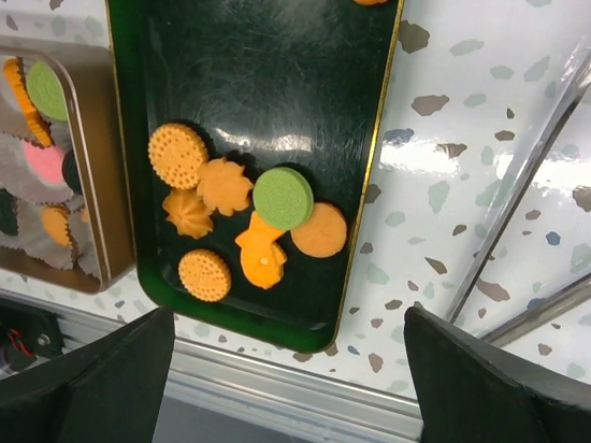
remaining fingertip advance to the dark green tray at pixel (x=277, y=80)?
18.0 centimeters
How far sideways must you move the gripper to be aligned with the dark green tray at pixel (x=277, y=80)?
left: 0.8 centimeters
